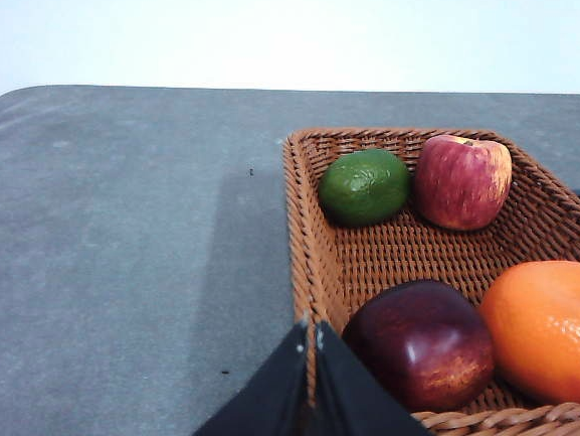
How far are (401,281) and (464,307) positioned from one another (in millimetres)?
108

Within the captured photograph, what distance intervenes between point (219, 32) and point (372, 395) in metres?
0.66

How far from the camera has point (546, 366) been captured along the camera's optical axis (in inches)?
7.79

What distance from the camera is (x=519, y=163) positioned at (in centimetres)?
35.4

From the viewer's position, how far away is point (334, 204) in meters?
0.34

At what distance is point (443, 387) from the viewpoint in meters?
0.18

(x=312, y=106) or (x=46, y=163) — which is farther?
(x=312, y=106)

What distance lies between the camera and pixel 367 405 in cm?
8.2

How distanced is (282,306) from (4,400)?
158mm

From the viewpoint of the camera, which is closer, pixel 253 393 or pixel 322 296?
pixel 253 393

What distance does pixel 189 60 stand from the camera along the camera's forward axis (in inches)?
27.09

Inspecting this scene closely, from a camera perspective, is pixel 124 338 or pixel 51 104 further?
pixel 51 104

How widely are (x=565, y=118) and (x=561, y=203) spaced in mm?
410

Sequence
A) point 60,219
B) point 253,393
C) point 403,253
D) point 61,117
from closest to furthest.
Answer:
point 253,393
point 403,253
point 60,219
point 61,117

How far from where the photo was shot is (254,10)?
0.65m

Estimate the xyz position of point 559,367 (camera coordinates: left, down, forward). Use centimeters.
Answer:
(-11.8, 6.5, 19.4)

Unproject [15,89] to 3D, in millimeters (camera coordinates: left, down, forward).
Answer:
(403, -189, 702)

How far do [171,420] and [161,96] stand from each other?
1.778ft

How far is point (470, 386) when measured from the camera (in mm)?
189

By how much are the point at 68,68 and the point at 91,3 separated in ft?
0.34

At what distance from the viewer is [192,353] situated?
10.59 inches

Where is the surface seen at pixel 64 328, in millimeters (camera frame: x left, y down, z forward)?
(136, 67, 286)

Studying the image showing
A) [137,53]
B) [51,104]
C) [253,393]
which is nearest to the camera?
[253,393]
